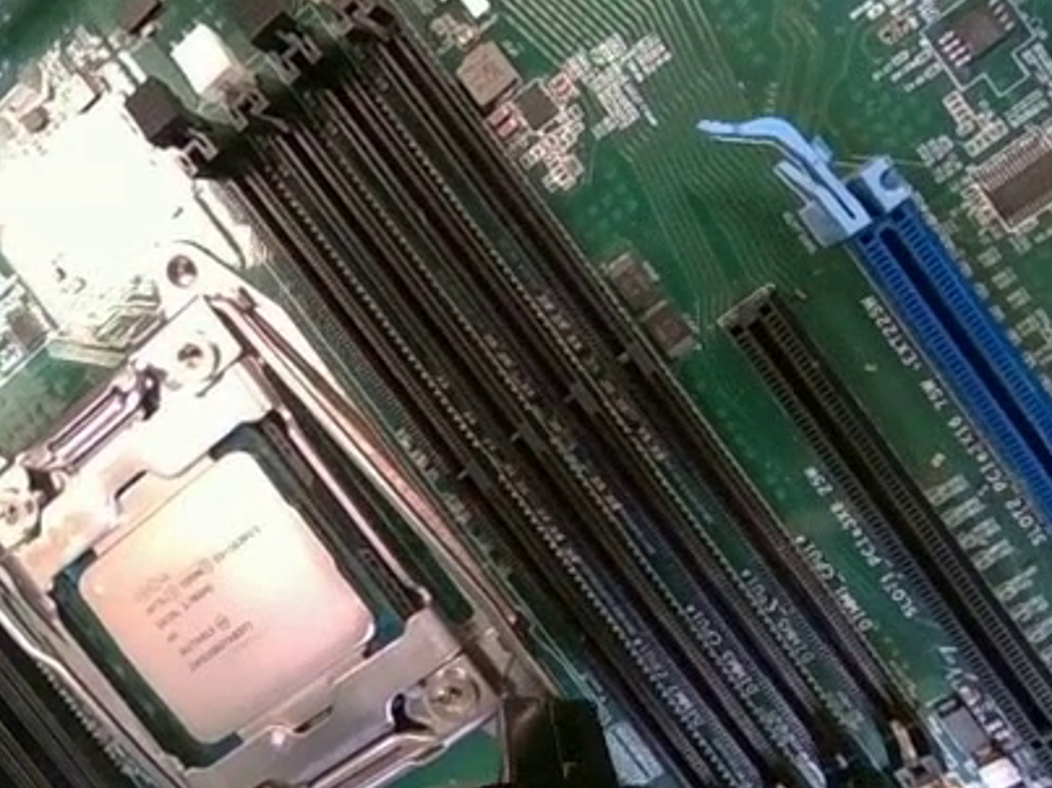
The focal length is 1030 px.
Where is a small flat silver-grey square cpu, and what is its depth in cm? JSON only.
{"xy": [215, 606], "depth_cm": 17.1}
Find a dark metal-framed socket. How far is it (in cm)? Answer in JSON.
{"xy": [14, 512], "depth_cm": 17.8}
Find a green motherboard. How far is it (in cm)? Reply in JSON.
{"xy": [776, 14], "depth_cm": 14.1}
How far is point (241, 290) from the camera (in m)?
0.16
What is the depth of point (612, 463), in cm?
15.5
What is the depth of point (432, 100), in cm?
14.9
